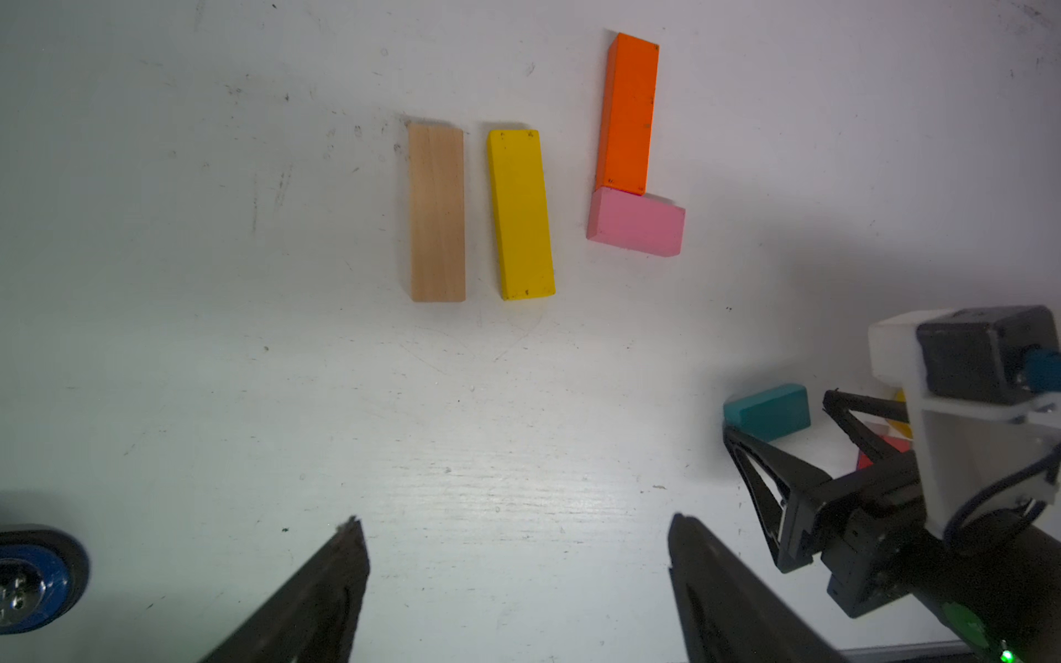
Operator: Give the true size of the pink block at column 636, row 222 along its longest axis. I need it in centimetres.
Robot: The overall length of the pink block at column 636, row 222 works out to 6.1 cm.
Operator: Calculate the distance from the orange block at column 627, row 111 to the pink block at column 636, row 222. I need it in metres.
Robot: The straight-line distance between the orange block at column 627, row 111 and the pink block at column 636, row 222 is 0.063 m.
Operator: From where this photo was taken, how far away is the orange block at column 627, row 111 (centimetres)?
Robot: The orange block at column 627, row 111 lies at roughly 22.5 cm from the camera.
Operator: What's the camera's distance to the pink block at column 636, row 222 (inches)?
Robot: From the viewpoint of this photo, the pink block at column 636, row 222 is 8.9 in away.
